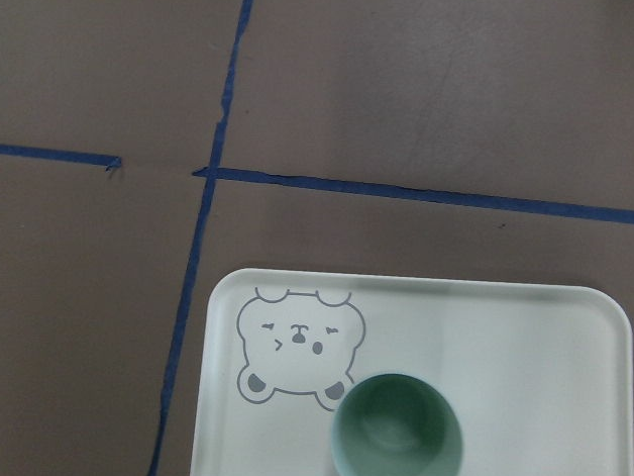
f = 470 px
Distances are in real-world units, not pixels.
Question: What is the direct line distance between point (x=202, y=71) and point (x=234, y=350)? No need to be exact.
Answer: 10 in.

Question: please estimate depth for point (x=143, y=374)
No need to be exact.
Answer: 15 in.

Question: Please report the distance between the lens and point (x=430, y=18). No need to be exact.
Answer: 15 in.

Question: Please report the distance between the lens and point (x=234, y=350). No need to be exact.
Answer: 15 in.

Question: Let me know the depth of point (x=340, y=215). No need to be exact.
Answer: 15 in.

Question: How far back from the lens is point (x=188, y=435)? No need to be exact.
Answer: 15 in.

